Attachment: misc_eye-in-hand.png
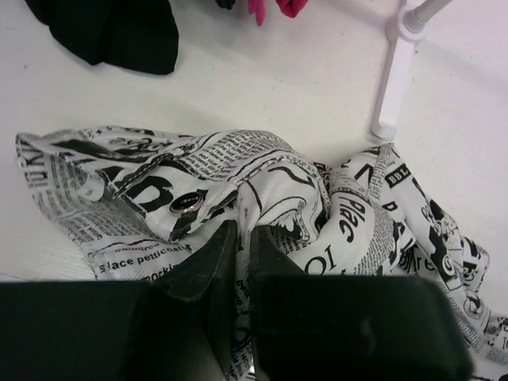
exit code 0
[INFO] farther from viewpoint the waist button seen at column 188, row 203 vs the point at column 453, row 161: point at column 453, row 161
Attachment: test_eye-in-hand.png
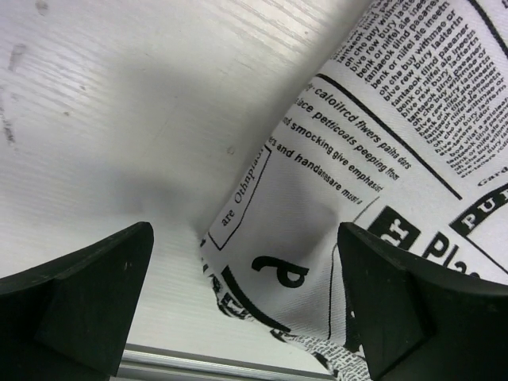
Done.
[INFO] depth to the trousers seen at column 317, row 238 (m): 0.15
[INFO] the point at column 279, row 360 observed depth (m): 0.24
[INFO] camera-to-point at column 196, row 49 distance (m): 0.14
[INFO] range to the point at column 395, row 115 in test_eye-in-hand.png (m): 0.15
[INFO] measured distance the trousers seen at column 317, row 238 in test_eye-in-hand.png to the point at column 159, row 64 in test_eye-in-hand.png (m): 0.11
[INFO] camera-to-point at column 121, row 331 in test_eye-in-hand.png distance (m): 0.12
